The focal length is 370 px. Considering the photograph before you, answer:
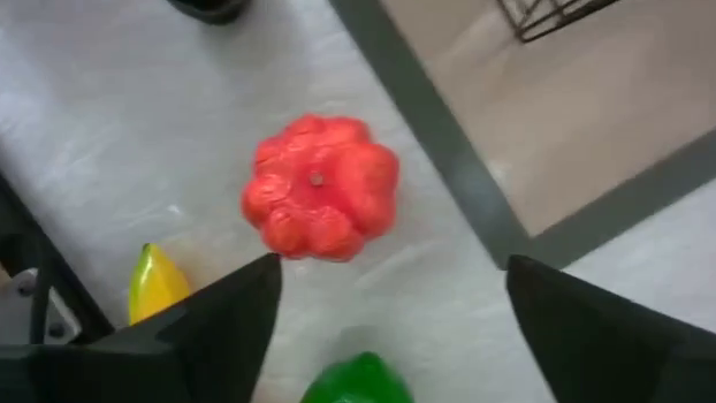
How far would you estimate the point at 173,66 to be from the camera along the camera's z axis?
0.223 metres

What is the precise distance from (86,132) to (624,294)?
1.119 ft

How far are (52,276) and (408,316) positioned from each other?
217 mm

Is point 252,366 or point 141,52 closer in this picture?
point 252,366

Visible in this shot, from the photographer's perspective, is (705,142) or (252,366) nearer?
(252,366)

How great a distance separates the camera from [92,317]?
228 mm

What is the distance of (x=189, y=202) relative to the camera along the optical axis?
230 mm

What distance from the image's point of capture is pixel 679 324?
65mm

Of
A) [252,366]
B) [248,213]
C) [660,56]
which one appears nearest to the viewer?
[252,366]

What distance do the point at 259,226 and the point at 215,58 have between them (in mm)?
115

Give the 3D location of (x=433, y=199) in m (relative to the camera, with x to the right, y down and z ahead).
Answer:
(0.045, -0.001, 0.221)

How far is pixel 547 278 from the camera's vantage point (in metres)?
0.087

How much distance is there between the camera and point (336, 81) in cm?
21.9

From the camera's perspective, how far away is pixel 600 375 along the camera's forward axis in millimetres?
70

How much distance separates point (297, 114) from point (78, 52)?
13.8 centimetres

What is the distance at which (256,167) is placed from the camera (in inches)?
6.85

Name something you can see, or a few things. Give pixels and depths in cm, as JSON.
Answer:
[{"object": "red tomato", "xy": [321, 202], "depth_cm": 16.4}]

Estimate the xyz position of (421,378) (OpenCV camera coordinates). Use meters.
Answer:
(0.040, 0.111, 0.231)
